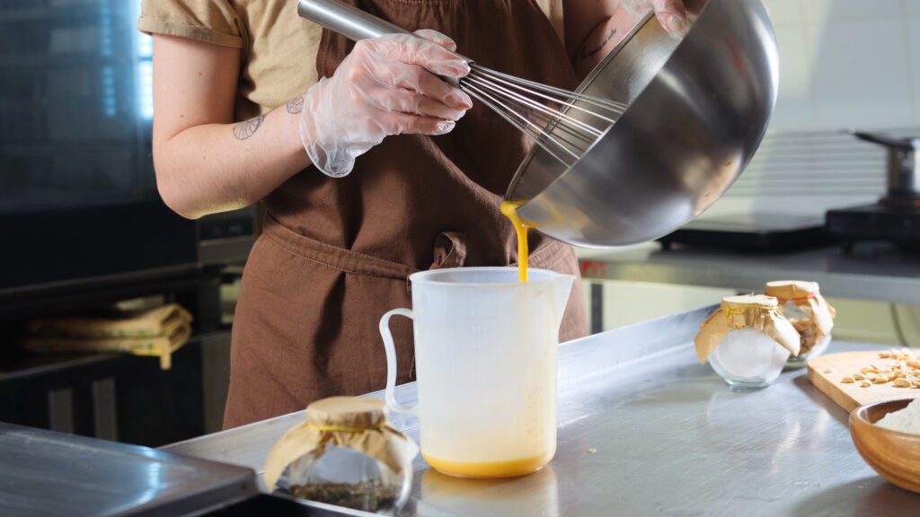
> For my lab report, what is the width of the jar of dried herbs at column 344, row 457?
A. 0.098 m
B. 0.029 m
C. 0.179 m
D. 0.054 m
A. 0.098 m
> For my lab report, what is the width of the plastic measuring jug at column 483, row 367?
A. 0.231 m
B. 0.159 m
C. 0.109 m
B. 0.159 m
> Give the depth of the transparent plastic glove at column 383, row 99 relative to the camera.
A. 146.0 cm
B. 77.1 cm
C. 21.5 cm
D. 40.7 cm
A. 146.0 cm
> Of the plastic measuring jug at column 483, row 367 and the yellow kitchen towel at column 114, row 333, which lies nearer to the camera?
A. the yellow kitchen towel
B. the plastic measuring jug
B. the plastic measuring jug
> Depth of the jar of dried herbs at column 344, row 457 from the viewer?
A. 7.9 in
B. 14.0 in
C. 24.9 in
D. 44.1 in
D. 44.1 in
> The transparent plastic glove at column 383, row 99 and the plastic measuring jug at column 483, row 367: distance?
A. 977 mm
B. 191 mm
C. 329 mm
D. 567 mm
C. 329 mm
